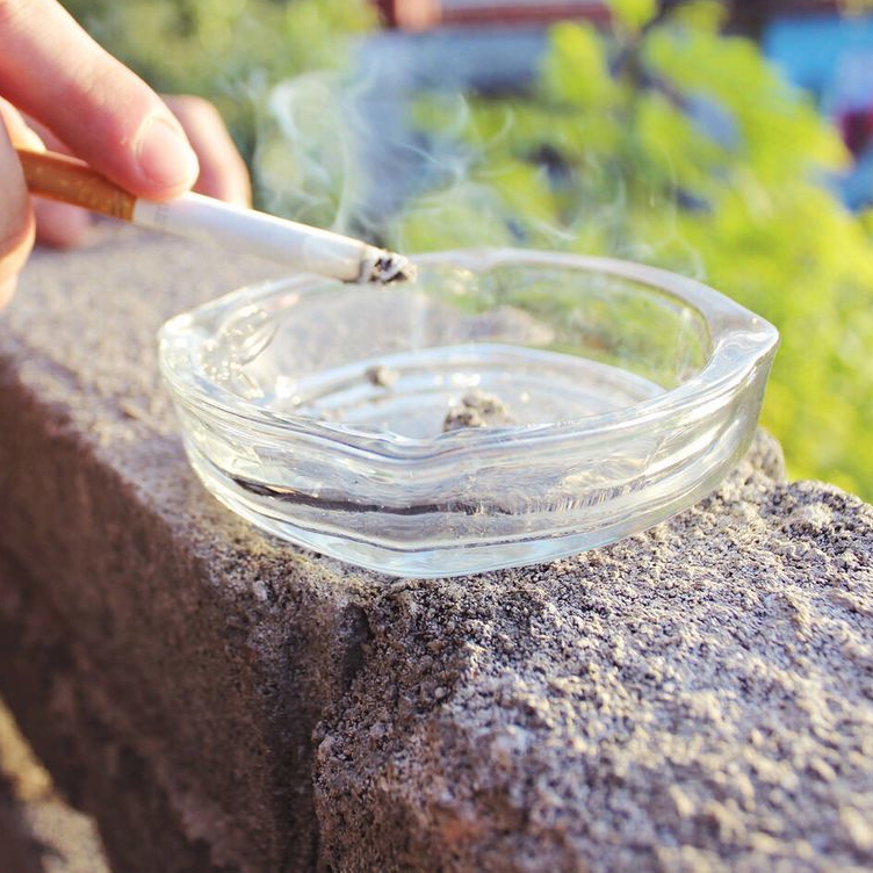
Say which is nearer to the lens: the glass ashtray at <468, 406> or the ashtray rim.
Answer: the ashtray rim
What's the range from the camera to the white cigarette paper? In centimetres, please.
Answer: 25.9 cm
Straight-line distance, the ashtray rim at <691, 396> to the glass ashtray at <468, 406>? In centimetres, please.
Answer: 4.7 cm
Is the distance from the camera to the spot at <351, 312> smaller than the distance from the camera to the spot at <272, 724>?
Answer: no
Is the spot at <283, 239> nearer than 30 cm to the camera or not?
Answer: yes
